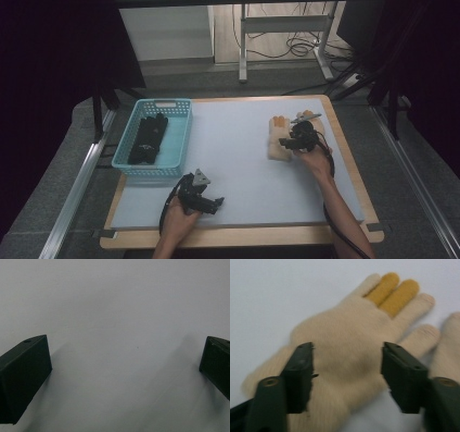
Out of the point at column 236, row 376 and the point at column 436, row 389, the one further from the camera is the point at column 236, row 376.
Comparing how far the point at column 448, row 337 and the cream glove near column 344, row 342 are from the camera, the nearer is the cream glove near column 344, row 342.
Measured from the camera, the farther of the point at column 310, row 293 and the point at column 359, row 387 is the point at column 310, row 293.
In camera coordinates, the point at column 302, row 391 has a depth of 6.9 cm.
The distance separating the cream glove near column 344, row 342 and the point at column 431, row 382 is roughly 6.9 cm.
